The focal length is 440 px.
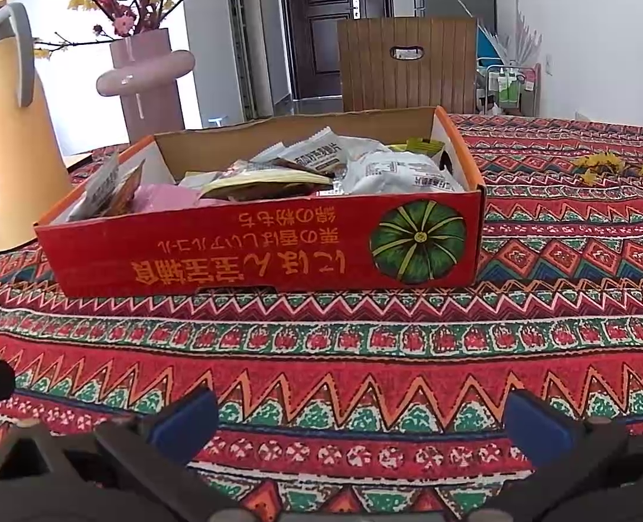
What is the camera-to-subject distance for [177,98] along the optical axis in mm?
587

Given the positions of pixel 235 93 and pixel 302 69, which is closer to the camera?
pixel 235 93

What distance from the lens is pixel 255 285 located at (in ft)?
0.958

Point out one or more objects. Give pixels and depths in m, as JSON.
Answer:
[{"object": "wooden chair", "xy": [409, 64], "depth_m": 1.119}, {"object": "shallow red cardboard box", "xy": [268, 253], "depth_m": 0.274}, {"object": "tall yellow thermos jug", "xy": [1, 134], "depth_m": 0.381}]

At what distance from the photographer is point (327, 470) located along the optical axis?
17.6 centimetres

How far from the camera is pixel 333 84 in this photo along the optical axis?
15.093ft

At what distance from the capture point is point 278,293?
29.5cm

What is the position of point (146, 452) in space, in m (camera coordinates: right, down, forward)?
(-0.034, 0.035, 0.073)

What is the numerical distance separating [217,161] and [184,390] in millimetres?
317

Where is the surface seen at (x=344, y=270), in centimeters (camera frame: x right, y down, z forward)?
(1.5, 0.6, 27.6)

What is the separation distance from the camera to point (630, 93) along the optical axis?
932mm

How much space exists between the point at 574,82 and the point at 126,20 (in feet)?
4.901

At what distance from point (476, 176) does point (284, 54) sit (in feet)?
14.758

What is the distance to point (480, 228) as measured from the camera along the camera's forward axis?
0.818 ft

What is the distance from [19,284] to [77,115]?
9.797 ft

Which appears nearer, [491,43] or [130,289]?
[130,289]

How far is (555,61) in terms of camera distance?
1.501m

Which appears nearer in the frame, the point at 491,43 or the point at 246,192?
the point at 246,192
